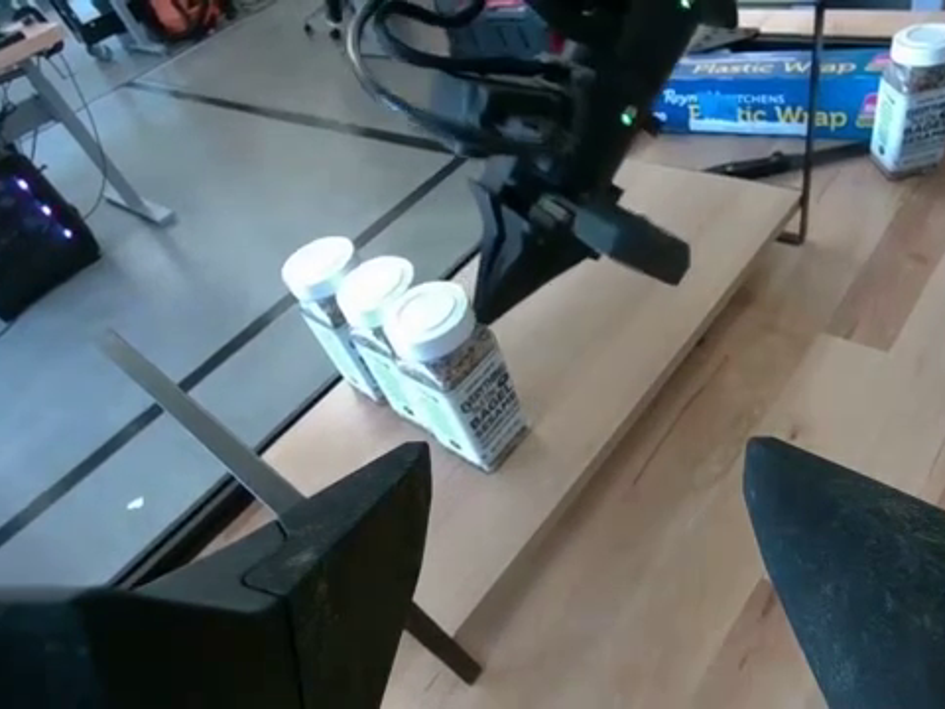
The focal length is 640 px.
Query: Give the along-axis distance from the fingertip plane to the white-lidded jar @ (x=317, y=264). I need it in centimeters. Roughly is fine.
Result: The white-lidded jar @ (x=317, y=264) is 27 centimeters ahead.
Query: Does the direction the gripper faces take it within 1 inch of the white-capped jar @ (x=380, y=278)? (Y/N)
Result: N
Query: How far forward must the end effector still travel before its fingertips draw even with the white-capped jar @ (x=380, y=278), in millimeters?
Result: 240 millimeters from the fingertips.
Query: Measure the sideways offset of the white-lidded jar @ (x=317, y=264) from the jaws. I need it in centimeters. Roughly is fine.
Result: For the white-lidded jar @ (x=317, y=264): 13 centimeters left.
